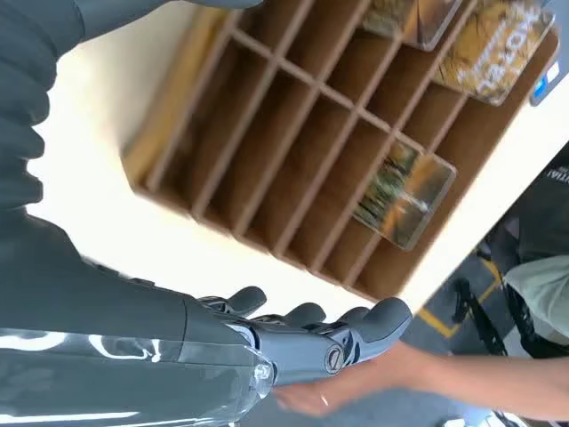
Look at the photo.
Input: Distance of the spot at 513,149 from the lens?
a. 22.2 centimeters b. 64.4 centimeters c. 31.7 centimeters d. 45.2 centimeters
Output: d.
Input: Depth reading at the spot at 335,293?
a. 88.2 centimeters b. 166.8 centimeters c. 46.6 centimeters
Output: c.
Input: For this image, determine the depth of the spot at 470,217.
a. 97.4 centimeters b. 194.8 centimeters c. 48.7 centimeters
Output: c.
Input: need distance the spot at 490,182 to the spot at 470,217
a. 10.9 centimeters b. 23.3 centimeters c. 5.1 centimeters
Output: c.
